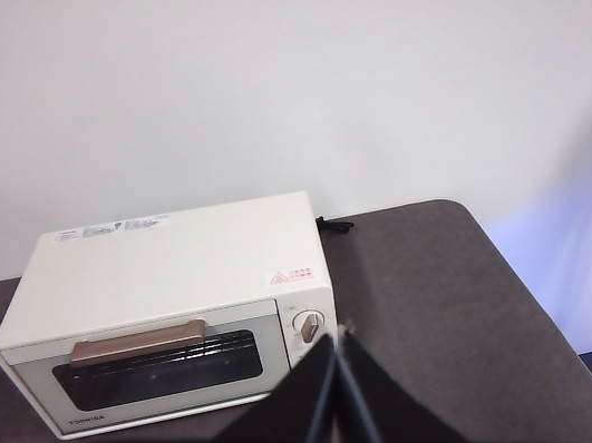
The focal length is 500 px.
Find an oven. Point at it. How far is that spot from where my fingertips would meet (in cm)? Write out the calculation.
Where the fingertips would meet: at (339, 344), depth ≈ 13.4 cm
Oven: at (175, 267), depth ≈ 59.3 cm
Ahead = object depth - fingertip depth = 59.3 - 13.4 = 45.9 cm
Right of the fingertips ≈ -19.4 cm
Down from the fingertips ≈ -0.2 cm
Straight-line distance = √(ahead² + right² + down²) = √(45.9² + (-19.4)² + (-0.2)²) = 49.8 cm
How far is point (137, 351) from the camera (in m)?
0.518
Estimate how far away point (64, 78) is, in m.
0.738
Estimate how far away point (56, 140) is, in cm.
79.4
